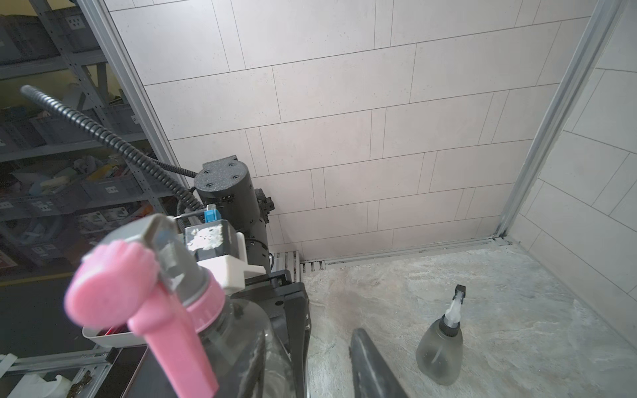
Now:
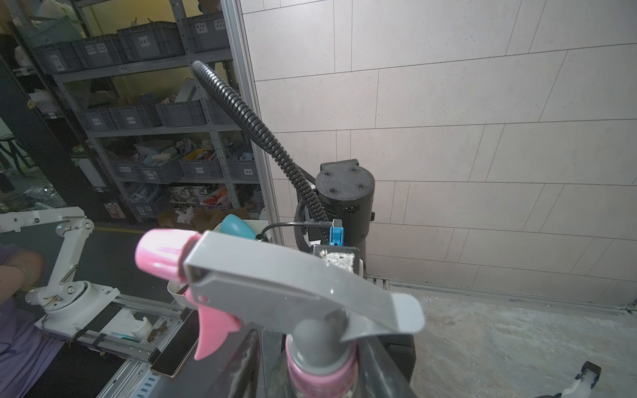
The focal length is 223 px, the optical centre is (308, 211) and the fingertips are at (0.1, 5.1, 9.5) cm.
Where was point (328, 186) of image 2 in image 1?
[205, 182]
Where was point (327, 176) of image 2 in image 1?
[206, 173]
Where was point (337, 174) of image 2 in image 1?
[216, 170]
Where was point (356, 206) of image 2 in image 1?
[231, 194]
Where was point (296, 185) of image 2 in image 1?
[165, 185]
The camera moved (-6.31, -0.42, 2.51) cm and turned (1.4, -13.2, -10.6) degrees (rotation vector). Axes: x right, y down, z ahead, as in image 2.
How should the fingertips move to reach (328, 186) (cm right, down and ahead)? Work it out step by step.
Same point in image 1: (205, 182)
Lens distortion: small
Without the rotation = (205, 182) rotated by (-1.4, 13.2, 10.6) degrees = (268, 177)
Shift in x = 268 - 328 = -60 px
Pixels from centre = 268 - 308 = -40 px
Depth = (focal length * move right - pixels from centre * move ahead) / shift = (223 * (-6.31) - (-40) * 2.51) / (-60) = (-1407.13 - (-100.4)) / (-60) = -1306.73 / (-60) = 21.8 cm
Right of the camera: about 1.9 cm
Down from the camera: about -2.2 cm
Offset = (right, down, depth) - fingertips = (1.9, -2.2, 21.8) - (0.1, 5.1, 9.5) = (1.8, -7.3, 12.3) cm
Between the fingers? no
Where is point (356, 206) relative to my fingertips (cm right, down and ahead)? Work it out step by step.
Same point in image 1: (231, 194)
Lens distortion: small
Without the rotation = (231, 194) rotated by (-1.4, 13.2, 10.6) degrees = (289, 192)
Shift in x = 289 - 356 = -67 px
Pixels from centre = 289 - 308 = -19 px
Depth = (focal length * move right - pixels from centre * move ahead) / shift = (223 * (-6.31) - (-19) * 2.51) / (-67) = (-1407.13 - (-47.69)) / (-67) = -1359.44 / (-67) = 20.3 cm
Right of the camera = (x - centre x) * depth / focal length = (356 - 308) * 20.3 / 223 = 4.4 cm
Down from the camera = (y - centre y) * depth / focal length = (206 - 211) * 20.3 / 223 = -0.5 cm
Offset = (right, down, depth) - fingertips = (4.4, -0.5, 20.3) - (0.1, 5.1, 9.5) = (4.3, -5.6, 10.8) cm
Between the fingers? no
